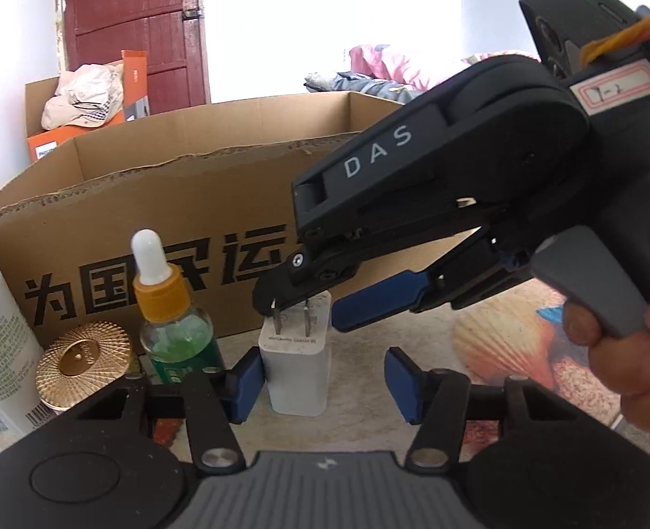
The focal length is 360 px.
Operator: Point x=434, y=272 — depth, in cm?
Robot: 15.6 centimeters.
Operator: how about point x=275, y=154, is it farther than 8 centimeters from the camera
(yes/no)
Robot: yes
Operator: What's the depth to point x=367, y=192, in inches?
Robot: Roughly 3.2 inches from the viewpoint.
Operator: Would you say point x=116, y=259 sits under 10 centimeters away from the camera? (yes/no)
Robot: no
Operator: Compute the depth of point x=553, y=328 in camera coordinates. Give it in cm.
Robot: Roughly 20.7 centimeters.
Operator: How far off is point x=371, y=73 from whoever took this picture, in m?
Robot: Roughly 1.013 meters.
